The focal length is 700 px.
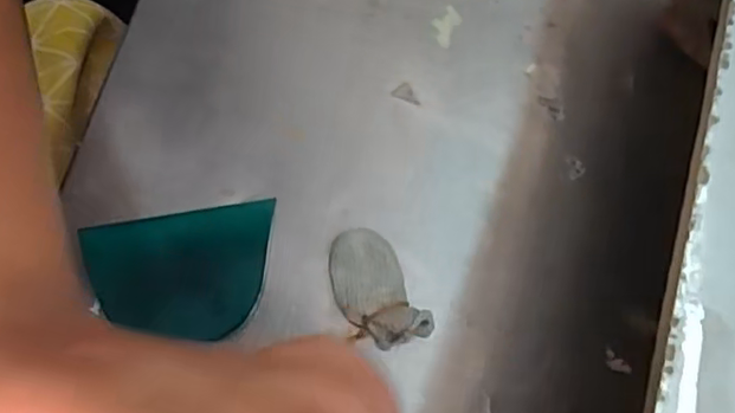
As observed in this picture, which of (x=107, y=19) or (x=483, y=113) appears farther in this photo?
(x=107, y=19)

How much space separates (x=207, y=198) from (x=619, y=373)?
197 mm

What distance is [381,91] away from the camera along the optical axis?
0.332m

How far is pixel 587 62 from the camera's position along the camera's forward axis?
337 millimetres

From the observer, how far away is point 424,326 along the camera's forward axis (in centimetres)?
28.9

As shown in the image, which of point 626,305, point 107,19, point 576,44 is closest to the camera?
point 626,305

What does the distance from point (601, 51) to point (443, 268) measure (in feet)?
0.432

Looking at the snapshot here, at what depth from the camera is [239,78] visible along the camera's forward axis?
0.332m

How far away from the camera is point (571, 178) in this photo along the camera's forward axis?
32.3 centimetres

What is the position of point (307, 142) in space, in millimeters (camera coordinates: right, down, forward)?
(-28, -30, 326)

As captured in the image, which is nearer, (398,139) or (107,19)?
(398,139)

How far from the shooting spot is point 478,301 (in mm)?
310

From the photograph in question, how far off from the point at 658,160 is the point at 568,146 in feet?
0.131

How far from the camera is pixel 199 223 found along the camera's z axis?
316 mm

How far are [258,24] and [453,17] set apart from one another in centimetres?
9.6

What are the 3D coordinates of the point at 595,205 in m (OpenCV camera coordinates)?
(0.104, -0.001, 0.320)

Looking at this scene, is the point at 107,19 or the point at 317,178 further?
the point at 107,19

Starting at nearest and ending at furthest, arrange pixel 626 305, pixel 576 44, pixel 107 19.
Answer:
pixel 626 305, pixel 576 44, pixel 107 19

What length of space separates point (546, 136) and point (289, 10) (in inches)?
5.47

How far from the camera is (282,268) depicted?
31.6 centimetres

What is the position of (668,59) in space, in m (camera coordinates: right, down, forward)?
(0.142, -0.069, 0.330)

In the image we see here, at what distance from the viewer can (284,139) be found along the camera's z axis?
327 millimetres

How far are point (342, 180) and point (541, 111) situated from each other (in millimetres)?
99
